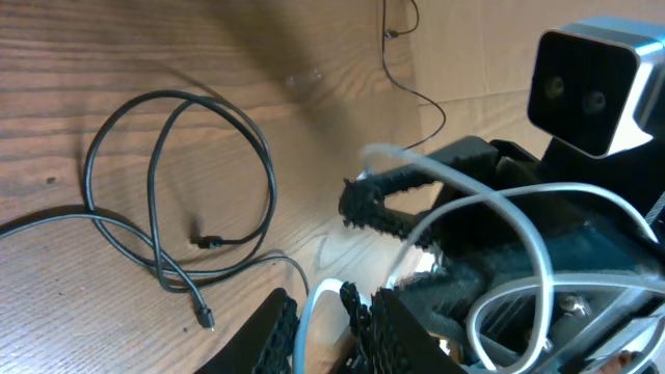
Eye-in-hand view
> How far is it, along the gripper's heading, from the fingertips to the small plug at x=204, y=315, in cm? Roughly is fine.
About 15 cm.
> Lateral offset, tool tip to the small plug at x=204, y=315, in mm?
119 mm to the left.
